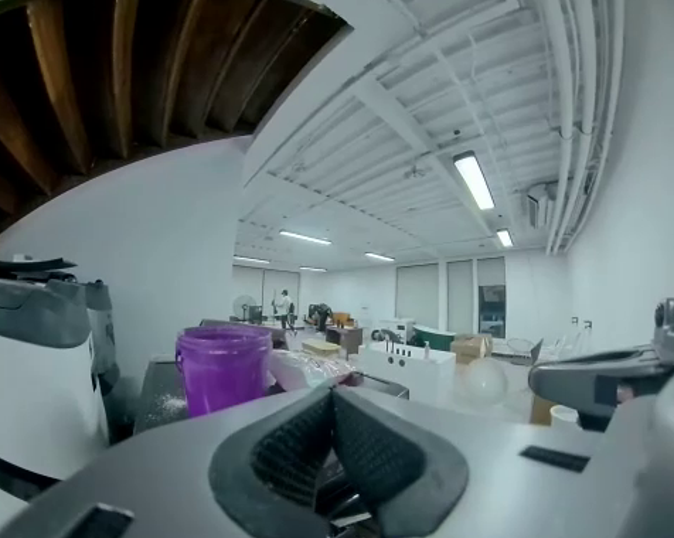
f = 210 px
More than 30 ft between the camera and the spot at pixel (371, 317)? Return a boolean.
false
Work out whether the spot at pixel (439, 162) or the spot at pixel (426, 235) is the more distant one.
spot at pixel (426, 235)
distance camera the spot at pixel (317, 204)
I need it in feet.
10.5
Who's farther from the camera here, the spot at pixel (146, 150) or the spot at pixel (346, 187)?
spot at pixel (346, 187)
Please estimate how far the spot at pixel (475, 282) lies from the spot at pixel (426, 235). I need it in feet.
5.8
